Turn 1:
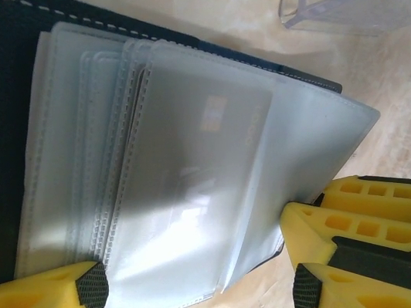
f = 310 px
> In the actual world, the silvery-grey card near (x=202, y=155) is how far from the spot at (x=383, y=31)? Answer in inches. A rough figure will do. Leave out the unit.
6
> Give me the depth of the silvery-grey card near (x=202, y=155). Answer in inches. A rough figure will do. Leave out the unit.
4
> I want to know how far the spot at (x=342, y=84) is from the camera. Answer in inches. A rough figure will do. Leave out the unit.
7
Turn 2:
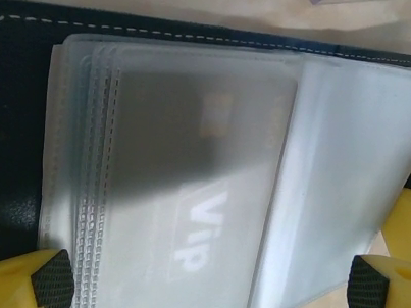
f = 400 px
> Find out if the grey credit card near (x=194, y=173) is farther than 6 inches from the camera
No
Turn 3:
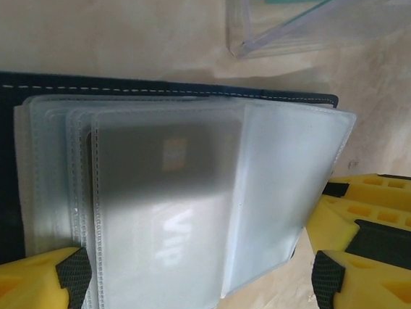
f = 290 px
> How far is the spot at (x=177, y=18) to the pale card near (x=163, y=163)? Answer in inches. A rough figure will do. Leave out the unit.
2
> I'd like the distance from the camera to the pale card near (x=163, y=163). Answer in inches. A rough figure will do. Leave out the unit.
4
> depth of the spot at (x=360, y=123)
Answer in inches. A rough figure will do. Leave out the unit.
8
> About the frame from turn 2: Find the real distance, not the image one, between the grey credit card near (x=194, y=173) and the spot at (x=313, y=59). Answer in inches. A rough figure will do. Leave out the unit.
2
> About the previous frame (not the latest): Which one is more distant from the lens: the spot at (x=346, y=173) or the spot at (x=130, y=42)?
spot at (x=346, y=173)
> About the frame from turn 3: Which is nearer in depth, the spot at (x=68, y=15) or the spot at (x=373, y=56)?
spot at (x=68, y=15)
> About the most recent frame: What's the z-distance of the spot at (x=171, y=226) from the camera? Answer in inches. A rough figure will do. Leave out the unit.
4
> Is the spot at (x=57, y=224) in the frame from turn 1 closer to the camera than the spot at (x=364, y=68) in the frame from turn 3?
Yes
